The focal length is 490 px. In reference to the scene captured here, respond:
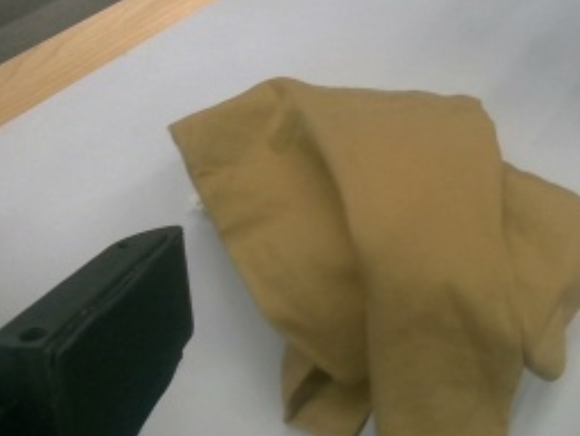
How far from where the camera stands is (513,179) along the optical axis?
217 millimetres

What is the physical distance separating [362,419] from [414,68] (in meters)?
0.28

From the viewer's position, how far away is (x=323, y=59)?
0.41 metres

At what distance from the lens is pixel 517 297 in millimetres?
189

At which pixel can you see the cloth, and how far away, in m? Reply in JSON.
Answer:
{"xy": [416, 249], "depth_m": 0.190}

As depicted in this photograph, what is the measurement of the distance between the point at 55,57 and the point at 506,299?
443mm

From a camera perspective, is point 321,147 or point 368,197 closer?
point 368,197

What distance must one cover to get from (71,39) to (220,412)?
0.38 metres

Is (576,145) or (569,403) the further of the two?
(576,145)

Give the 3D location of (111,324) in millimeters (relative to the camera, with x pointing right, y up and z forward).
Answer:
(-24, -15, 71)

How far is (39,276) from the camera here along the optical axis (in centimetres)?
32.0

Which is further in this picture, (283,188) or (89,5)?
(89,5)

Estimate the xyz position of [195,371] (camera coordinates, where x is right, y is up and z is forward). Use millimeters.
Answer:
(-50, -83, 277)

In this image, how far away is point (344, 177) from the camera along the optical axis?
20.7cm

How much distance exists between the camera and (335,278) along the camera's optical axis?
8.38 inches

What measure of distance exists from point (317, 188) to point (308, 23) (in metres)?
0.26

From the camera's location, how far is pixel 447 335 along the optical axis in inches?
7.49

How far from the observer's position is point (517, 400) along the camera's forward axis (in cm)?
24.6
